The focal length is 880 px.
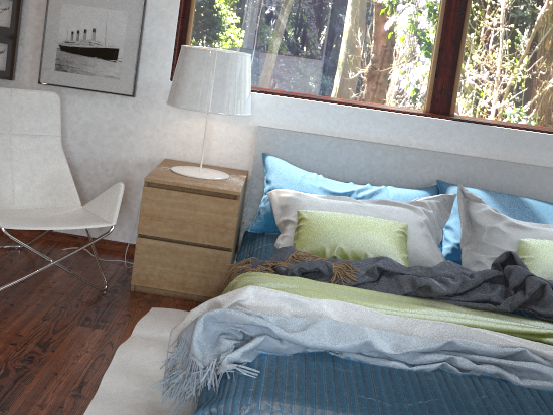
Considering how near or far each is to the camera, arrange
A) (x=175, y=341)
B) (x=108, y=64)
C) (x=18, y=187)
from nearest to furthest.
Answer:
(x=175, y=341) → (x=18, y=187) → (x=108, y=64)

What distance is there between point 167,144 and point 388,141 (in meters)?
1.10

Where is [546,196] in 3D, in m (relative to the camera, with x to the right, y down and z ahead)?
(1.29, -0.07, 4.39)

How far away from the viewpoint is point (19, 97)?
3.98 metres

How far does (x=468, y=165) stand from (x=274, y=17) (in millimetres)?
1200

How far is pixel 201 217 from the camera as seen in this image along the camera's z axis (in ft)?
12.6

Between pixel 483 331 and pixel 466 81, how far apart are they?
1966 mm

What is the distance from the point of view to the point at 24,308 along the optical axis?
3.50 metres

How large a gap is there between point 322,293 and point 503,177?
5.77 feet

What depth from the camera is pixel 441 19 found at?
439 cm

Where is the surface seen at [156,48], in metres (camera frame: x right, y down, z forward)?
(-0.60, -0.80, 4.33)

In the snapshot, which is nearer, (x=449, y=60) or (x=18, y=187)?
(x=18, y=187)

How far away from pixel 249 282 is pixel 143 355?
512mm

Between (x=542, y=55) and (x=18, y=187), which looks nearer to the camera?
(x=18, y=187)

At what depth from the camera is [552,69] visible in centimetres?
445

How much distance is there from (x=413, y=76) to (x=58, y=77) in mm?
1801

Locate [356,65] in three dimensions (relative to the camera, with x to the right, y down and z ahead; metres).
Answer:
(0.41, -0.72, 4.46)

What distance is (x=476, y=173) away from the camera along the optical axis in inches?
172

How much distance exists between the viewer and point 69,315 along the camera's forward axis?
352 cm

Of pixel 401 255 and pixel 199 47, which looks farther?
pixel 199 47

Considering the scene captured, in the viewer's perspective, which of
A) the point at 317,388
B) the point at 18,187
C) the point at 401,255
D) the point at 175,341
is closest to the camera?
the point at 317,388

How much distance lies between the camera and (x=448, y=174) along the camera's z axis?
173 inches

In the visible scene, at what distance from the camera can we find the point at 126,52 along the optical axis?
430cm
